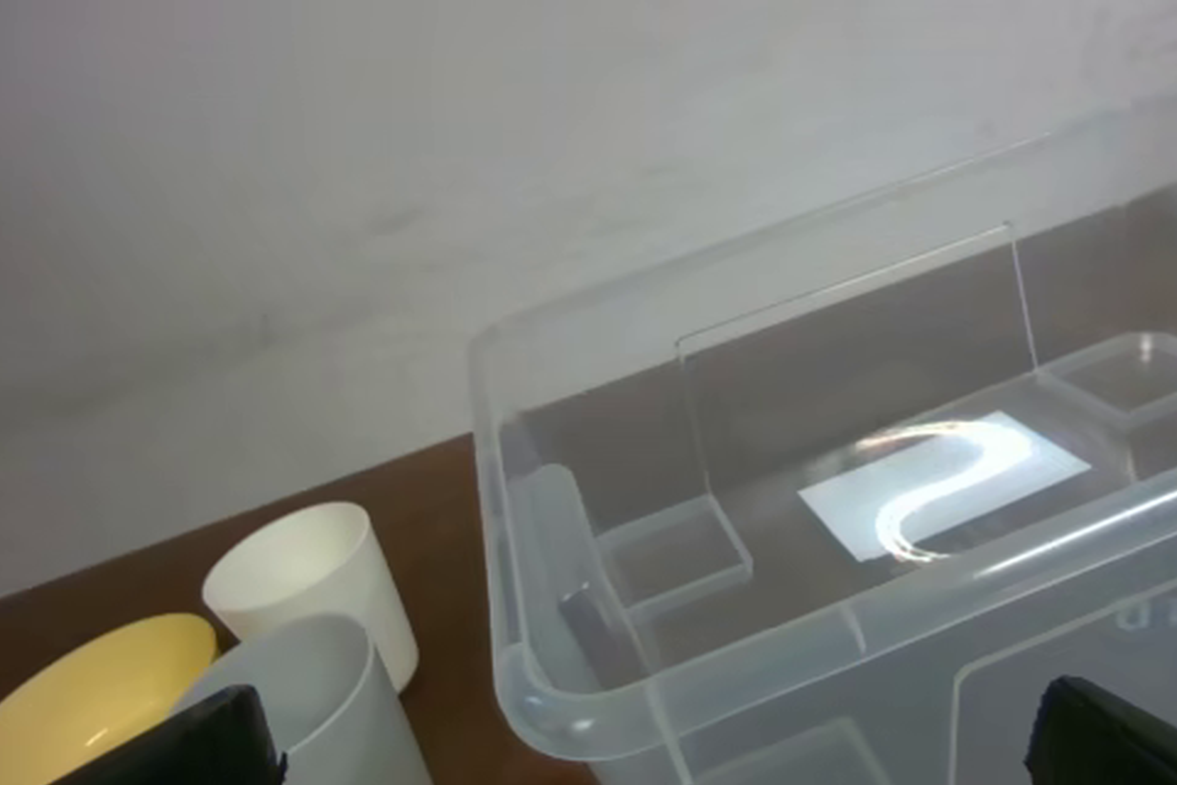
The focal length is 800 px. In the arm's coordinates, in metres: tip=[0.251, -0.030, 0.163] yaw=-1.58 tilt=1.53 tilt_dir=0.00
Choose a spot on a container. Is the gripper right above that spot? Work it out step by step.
Container: at (994, 437)
Going straight down, the gripper lands: below the image
Gap right in the image ~ 0.137 m
Gap up in the image ~ 0.306 m
Image right, in the arm's axes = (cos(yaw), sin(yaw)) = (cos(-1.58), sin(-1.58)) = (-0.009, -1.000)
Image up, in the arm's axes = (-sin(yaw), cos(yaw)) = (1.000, -0.009)
Move = gap right * image right + gap up * image up = 0.137 * (-0.009, -1.000) + 0.306 * (1.000, -0.009) = (0.305, -0.140) m
Target = tip + move = (0.251, -0.030) + (0.305, -0.140) = (0.556, -0.170) m
Length of the move = sqrt(0.305**2 + (-0.140)**2) = 0.336 m
Lined up (within 0.02 m)? 0.336 >= 0.02, so no
